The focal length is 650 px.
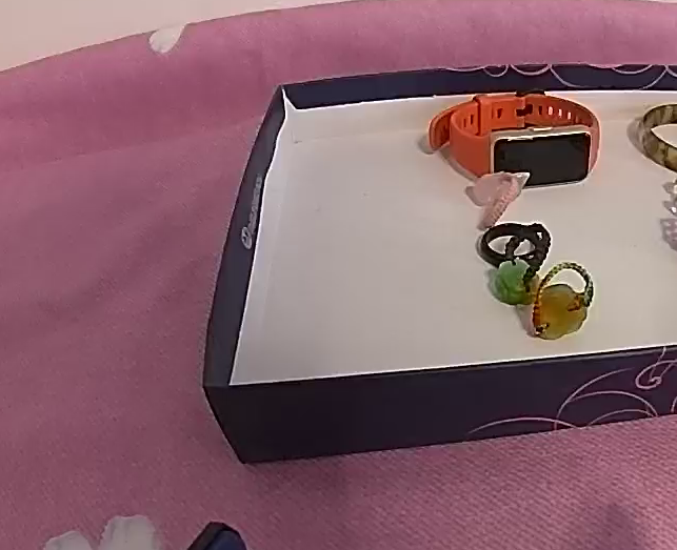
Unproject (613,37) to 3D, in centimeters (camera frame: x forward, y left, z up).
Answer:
(33.9, -15.3, 14.5)

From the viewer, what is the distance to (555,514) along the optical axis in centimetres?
14.8

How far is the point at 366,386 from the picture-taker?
0.505 ft

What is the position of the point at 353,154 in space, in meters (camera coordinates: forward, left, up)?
(0.293, -0.005, 0.055)

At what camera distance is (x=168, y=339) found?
0.22 m

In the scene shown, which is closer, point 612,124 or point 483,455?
point 483,455

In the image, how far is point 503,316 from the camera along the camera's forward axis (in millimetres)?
203

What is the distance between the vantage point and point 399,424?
0.16 meters

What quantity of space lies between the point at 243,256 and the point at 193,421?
0.179 ft

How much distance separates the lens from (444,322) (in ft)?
0.67

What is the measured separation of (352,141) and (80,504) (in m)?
0.20

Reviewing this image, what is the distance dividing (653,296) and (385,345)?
0.303 ft

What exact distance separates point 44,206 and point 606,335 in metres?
0.28

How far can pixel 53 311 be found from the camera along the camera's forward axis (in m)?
0.24

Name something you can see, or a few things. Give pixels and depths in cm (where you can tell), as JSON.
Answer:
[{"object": "dark blue tray", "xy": [606, 402], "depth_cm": 15.8}, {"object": "orange smartwatch", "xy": [517, 141], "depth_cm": 24.5}, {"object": "black ring", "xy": [514, 241]}]

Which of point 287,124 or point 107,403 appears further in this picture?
point 287,124

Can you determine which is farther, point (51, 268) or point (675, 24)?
point (675, 24)

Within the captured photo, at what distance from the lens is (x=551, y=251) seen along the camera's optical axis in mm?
225
